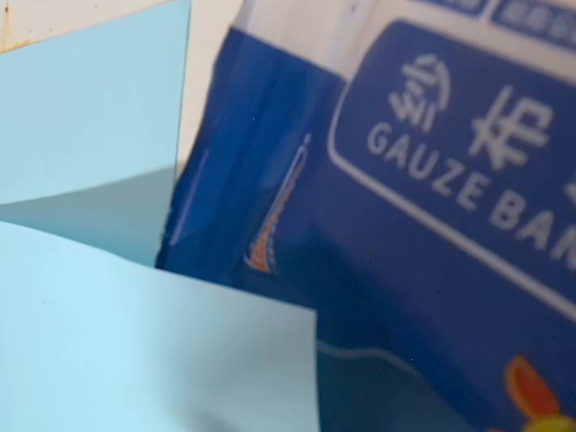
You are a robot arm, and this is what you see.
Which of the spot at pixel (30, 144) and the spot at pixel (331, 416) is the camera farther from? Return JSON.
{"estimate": "spot at pixel (30, 144)"}

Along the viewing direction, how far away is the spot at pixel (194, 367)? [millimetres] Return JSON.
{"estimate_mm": 136}

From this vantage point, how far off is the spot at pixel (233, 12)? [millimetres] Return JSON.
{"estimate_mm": 144}

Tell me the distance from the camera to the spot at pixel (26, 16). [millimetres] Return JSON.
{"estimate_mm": 199}

